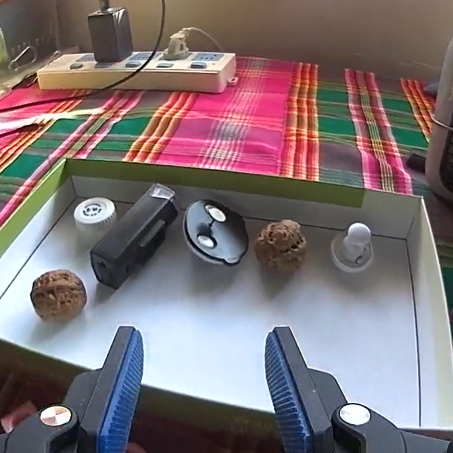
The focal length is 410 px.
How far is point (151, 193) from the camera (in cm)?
24.2
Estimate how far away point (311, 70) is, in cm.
47.3
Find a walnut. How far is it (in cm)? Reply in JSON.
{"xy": [58, 292], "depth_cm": 19.6}
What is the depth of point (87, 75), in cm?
45.8
